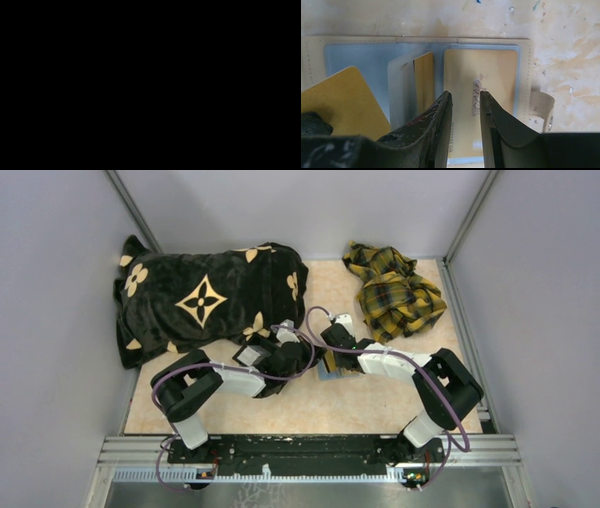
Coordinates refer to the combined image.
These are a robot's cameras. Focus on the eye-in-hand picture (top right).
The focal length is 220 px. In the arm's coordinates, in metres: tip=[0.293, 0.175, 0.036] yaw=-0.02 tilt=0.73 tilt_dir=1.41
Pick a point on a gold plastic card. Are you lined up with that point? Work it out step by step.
Gold plastic card: at (333, 94)
Where the gripper would land if lowered vertically: (463, 86)
Offset right in the picture ≈ -0.060 m
Offset up in the picture ≈ 0.017 m, ignoring height (the point only appears below the landing spot because of the viewpoint)
Picture right, in the arm's axes = (cos(yaw), sin(yaw)) = (cos(-0.02), sin(-0.02)) = (1.000, -0.020)
Picture up, in the arm's axes = (-sin(yaw), cos(yaw)) = (0.020, 1.000)
Move = offset right · picture right + offset up · picture up = -0.060 · (1.000, -0.020) + 0.017 · (0.020, 1.000) = (-0.060, 0.018) m
Target = tip + move = (0.293, 0.175) + (-0.060, 0.018) = (0.233, 0.193) m
Length of the move = √((-0.060)² + 0.018²) = 0.063 m
Lined up (within 0.02 m)? 0.063 ≥ 0.02, so no
